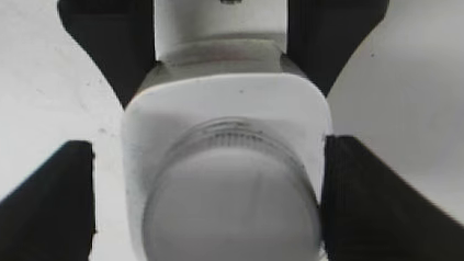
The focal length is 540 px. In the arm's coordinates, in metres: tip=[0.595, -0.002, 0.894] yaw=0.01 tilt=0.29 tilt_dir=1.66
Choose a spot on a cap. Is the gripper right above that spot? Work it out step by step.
Cap: at (232, 230)
Spot straight below the gripper: (208, 178)
Offset right in the image ≈ 0.004 m
Offset up in the image ≈ -0.008 m
Image right, in the arm's axes = (cos(yaw), sin(yaw)) = (cos(0.01), sin(0.01)) = (1.000, 0.010)
Image up, in the arm's axes = (-sin(yaw), cos(yaw)) = (-0.010, 1.000)
Move = offset right × image right + offset up × image up = 0.004 × (1.000, 0.010) + (-0.008) × (-0.010, 1.000) = (0.004, -0.008) m
New position = tip + move = (0.595, -0.002) + (0.004, -0.008) = (0.599, -0.010) m
Length of the move = √(0.004² + (-0.008)²) = 0.009 m
Lined up (within 0.02 m)? 0.009 < 0.02, so yes
